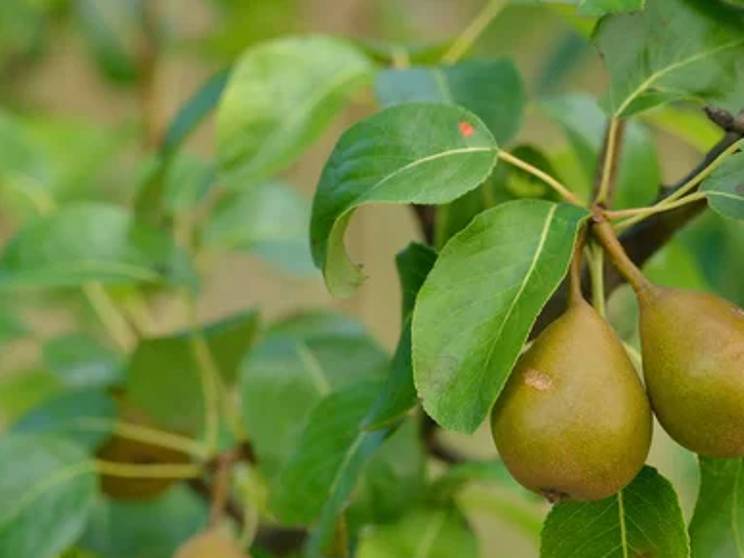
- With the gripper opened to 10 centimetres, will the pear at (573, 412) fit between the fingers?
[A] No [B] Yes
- [B] Yes
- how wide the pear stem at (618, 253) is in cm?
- 0.5 centimetres.
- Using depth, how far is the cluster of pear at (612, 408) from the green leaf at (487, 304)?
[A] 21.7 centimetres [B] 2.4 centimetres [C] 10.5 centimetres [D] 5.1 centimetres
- [D] 5.1 centimetres
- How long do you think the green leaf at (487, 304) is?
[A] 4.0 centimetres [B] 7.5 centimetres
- [B] 7.5 centimetres
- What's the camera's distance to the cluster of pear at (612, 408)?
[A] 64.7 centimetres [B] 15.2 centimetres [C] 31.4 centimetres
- [A] 64.7 centimetres
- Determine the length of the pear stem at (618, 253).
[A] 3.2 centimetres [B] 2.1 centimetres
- [A] 3.2 centimetres
